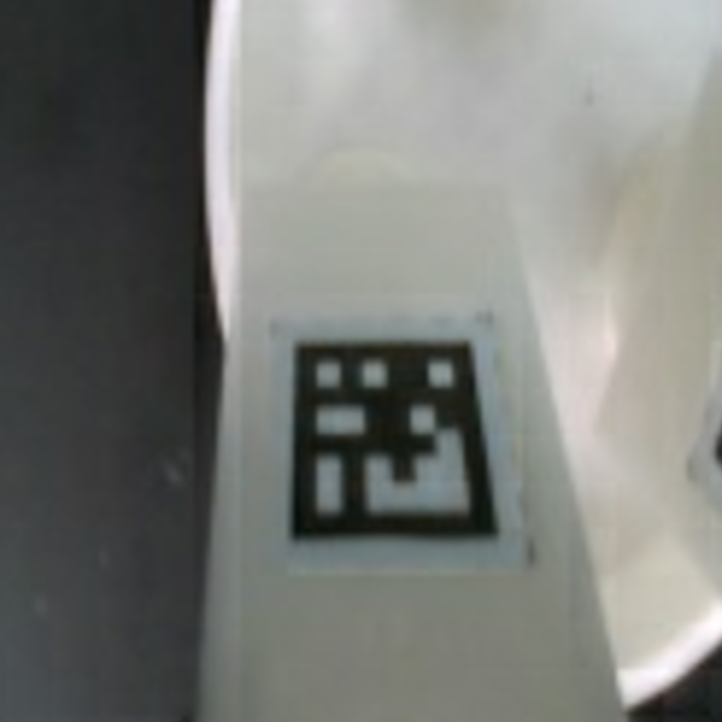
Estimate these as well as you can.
I'd like the distance from the camera to the spot at pixel (x=220, y=196).
Its depth is about 14 centimetres.

Assess if the spot at pixel (x=38, y=413) is at a larger distance from the camera than the spot at pixel (x=660, y=490). Return a boolean.
True

The spot at pixel (x=660, y=490) and the spot at pixel (x=666, y=719): distance?
Looks like 6 centimetres.

Determine the distance from the spot at pixel (x=272, y=149) to the spot at pixel (x=73, y=214).
It's about 4 centimetres.

The spot at pixel (x=666, y=719) is how far from the camera?
Maybe 18 centimetres.

Quick one: depth of the spot at pixel (x=26, y=85)?
The spot at pixel (x=26, y=85) sits about 16 centimetres away.

